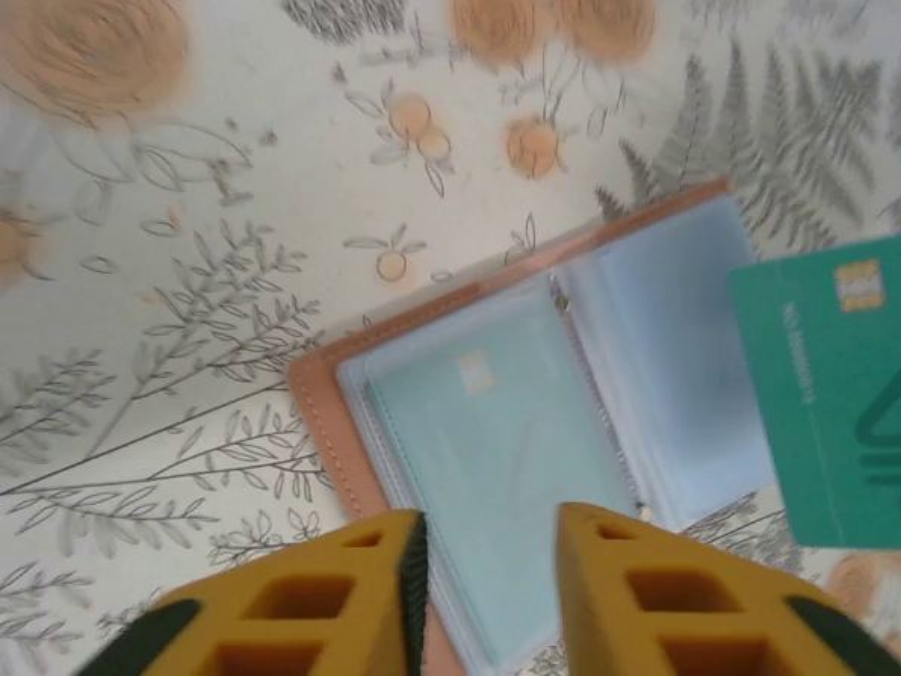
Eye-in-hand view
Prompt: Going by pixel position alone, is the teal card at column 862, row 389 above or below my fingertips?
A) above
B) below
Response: A

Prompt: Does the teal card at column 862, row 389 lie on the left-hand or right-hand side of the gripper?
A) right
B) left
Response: A

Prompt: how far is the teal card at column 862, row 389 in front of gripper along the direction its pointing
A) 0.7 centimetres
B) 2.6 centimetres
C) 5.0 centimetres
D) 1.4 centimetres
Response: C

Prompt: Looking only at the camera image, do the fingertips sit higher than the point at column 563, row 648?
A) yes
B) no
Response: A

